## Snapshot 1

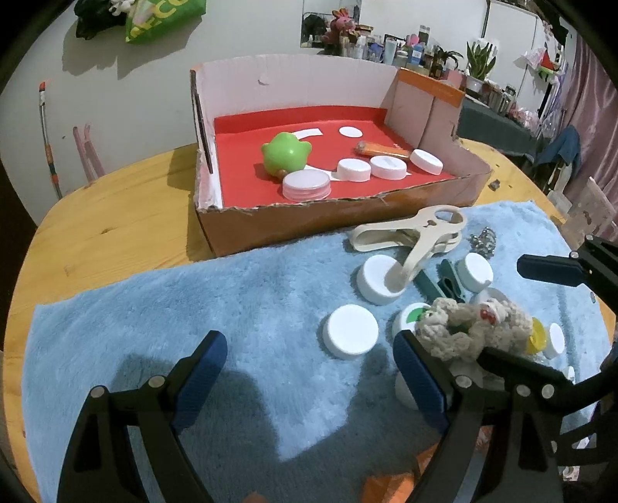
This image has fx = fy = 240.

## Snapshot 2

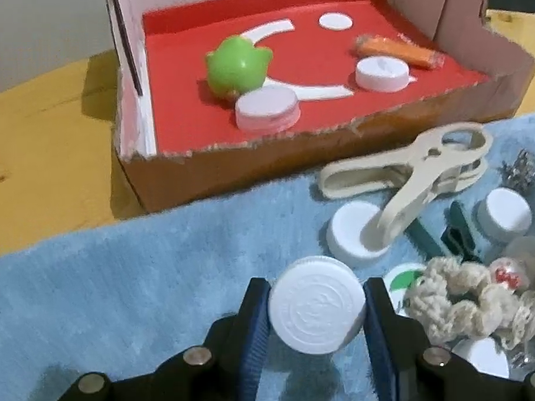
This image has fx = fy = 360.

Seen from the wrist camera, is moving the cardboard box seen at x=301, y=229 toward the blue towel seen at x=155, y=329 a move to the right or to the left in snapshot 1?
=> left
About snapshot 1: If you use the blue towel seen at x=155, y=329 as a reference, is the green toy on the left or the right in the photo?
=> right
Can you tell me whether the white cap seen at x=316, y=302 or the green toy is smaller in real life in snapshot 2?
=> white cap
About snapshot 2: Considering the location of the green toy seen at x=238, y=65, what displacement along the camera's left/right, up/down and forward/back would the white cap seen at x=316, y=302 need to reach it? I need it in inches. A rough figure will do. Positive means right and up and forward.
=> [-2, 5, 4]
